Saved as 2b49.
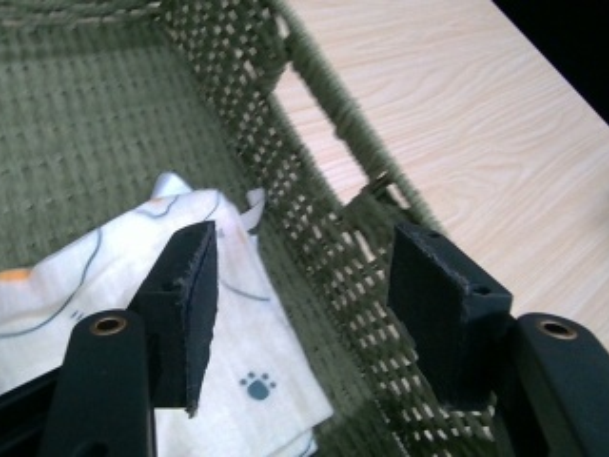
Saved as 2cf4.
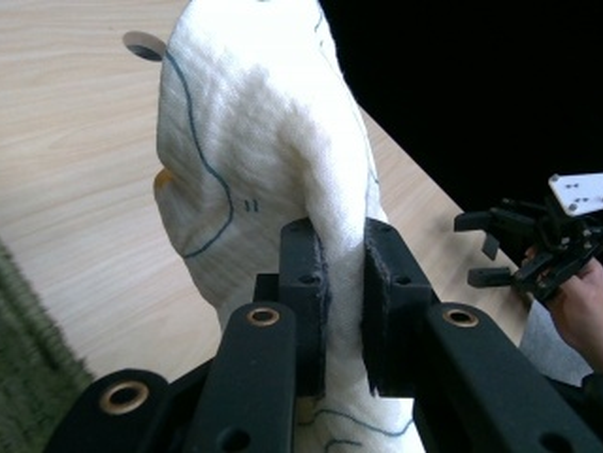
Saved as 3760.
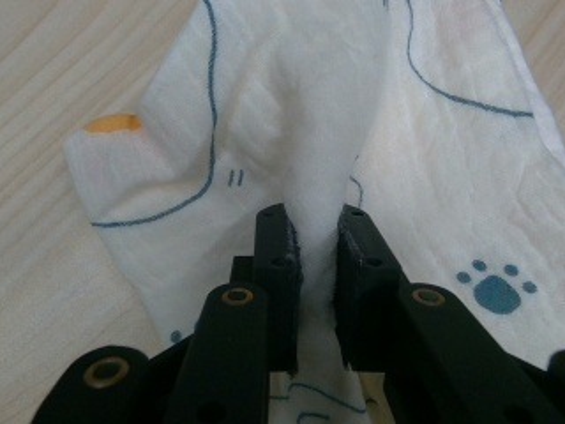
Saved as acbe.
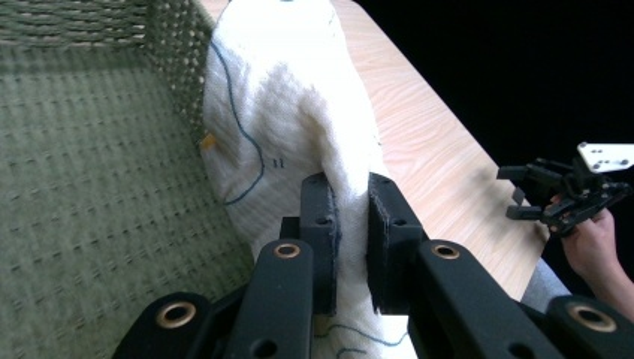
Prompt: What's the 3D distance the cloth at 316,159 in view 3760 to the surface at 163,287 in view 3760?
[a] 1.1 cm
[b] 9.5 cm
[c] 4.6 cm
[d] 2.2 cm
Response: [c] 4.6 cm

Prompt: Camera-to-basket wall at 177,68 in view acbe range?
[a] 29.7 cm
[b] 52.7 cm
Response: [a] 29.7 cm

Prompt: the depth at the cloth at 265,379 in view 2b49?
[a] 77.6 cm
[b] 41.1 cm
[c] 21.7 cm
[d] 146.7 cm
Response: [c] 21.7 cm

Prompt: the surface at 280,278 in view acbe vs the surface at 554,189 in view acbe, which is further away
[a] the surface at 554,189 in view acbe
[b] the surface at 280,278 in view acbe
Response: [a] the surface at 554,189 in view acbe

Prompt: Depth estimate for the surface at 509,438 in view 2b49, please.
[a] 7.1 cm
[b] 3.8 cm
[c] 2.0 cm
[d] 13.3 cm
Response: [a] 7.1 cm

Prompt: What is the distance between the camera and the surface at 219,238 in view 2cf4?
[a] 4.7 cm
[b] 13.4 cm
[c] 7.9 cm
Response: [b] 13.4 cm

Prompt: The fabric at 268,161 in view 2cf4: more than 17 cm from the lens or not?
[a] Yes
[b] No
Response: [b] No

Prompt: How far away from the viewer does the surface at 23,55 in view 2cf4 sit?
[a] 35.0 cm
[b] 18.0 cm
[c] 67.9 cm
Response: [a] 35.0 cm

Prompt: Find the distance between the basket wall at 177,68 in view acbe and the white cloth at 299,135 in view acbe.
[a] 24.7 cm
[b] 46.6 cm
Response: [a] 24.7 cm

